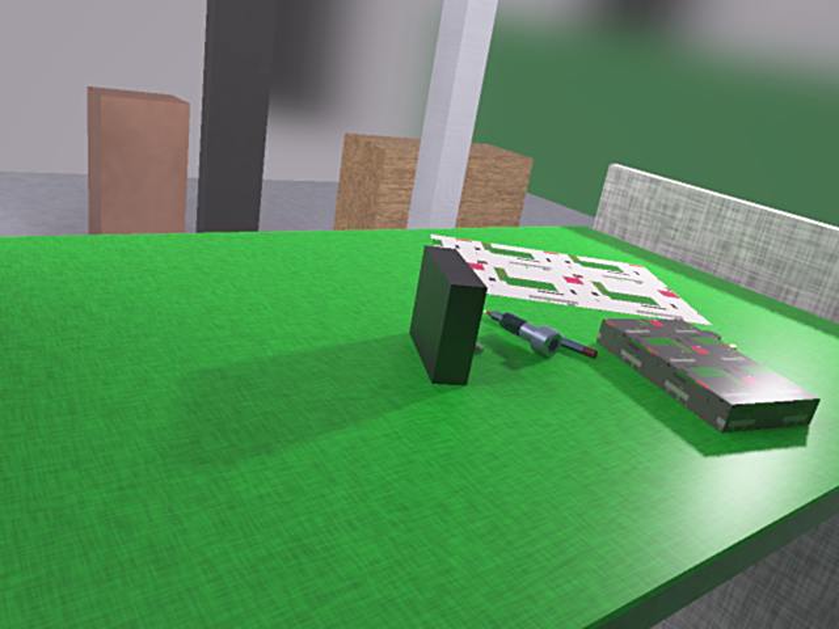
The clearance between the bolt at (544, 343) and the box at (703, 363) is 5.9 cm.
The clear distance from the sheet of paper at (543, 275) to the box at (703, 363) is 6.5 cm.
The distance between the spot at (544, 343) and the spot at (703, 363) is 13.1 cm.
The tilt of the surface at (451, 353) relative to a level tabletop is 90 degrees.
